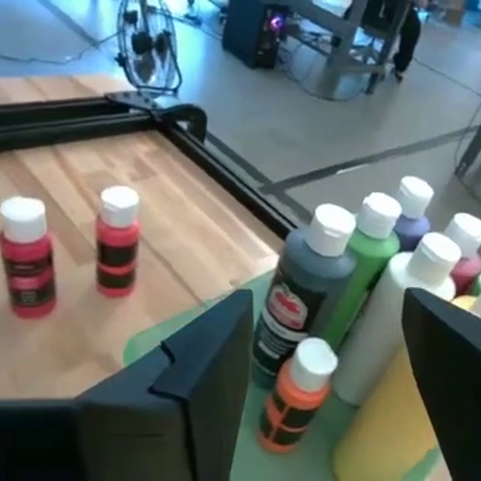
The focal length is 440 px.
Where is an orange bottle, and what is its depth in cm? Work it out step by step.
Pixel: (294, 401)
Edge pixels: (275, 385), (319, 407)
Size in pixels = √((319 − 275)² + (407 − 385)²) = 49 px
Actual size ≈ 3.1 cm
Distance = focal length × actual size / size in pixels = 440 × 3.1 / 49 = 27.8 cm
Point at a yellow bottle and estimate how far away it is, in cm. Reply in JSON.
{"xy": [389, 438], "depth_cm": 26.4}
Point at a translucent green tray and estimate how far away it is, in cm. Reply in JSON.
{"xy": [259, 458], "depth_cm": 31.2}
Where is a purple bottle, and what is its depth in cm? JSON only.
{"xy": [413, 198], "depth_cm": 33.3}
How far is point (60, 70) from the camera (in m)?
2.360
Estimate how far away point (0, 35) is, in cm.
248.3
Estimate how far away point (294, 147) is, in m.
2.509
